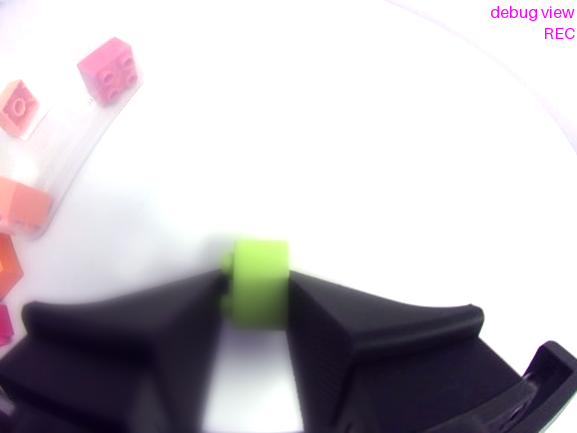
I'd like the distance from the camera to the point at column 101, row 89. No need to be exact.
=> 12cm
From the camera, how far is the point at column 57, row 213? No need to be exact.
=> 11cm
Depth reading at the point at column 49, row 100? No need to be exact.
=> 13cm
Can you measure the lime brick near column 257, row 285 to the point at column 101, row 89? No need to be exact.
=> 14cm
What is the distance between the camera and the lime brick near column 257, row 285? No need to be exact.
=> 9cm
